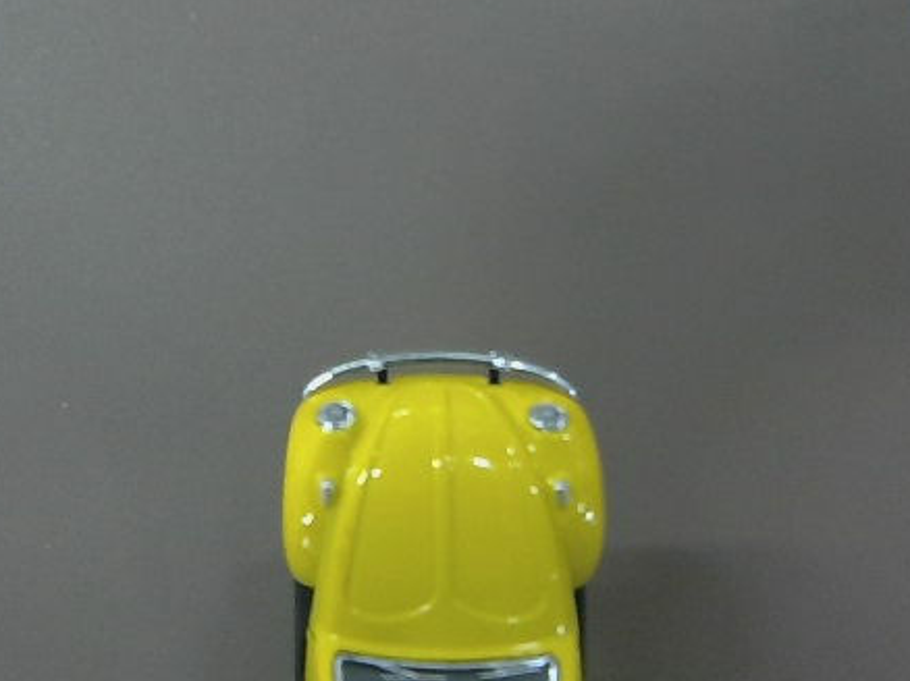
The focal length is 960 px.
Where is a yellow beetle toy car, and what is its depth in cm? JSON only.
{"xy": [441, 486], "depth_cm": 12.7}
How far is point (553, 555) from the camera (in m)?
0.13
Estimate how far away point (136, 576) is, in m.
0.21
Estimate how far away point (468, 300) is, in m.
0.22
